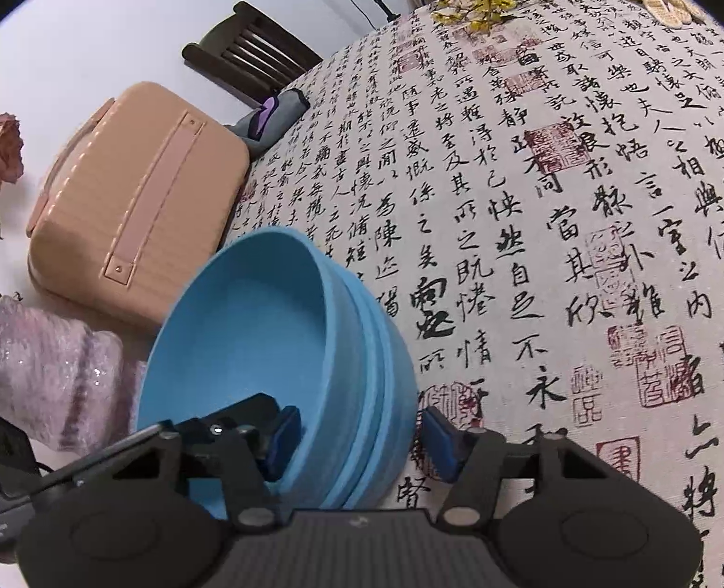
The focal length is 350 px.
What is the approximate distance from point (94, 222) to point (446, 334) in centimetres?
36.2

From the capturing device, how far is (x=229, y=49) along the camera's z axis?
691 millimetres

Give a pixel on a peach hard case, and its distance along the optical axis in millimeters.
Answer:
(133, 203), 331 millimeters

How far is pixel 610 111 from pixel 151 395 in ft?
1.16

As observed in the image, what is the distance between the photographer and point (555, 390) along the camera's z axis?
14.8 centimetres

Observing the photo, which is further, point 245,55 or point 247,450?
point 245,55

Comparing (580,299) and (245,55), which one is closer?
(580,299)

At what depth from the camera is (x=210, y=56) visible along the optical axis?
614 mm

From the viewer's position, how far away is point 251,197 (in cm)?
45.3

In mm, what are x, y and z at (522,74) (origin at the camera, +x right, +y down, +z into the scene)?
(143, -203, 247)

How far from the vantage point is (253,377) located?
0.19 meters

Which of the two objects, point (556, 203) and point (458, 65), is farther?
point (458, 65)

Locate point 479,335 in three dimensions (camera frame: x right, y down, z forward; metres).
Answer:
(0.065, 0.022, 0.186)

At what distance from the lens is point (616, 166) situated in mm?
168

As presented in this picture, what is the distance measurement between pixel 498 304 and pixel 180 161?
41.0 centimetres

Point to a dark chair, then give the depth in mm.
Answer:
(251, 52), 755 mm

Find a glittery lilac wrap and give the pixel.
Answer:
[53, 354]

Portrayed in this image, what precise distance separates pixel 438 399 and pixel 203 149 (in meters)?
0.43

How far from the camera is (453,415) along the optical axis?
0.575 ft

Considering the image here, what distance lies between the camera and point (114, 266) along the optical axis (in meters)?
0.31
